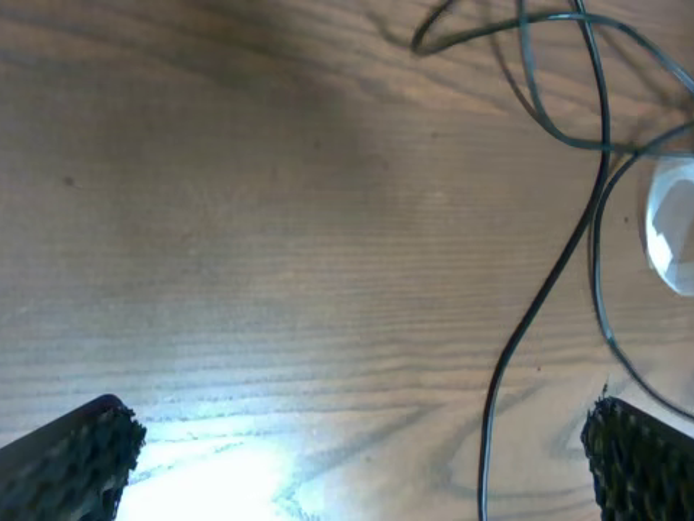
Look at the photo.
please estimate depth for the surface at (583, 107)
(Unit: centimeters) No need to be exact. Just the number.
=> 33
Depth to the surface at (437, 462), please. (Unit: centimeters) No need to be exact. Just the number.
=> 28
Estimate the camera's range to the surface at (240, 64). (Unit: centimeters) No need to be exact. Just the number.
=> 24
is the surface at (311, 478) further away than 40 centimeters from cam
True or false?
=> false
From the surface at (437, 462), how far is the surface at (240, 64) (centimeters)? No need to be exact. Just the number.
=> 25
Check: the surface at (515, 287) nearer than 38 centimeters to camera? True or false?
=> true
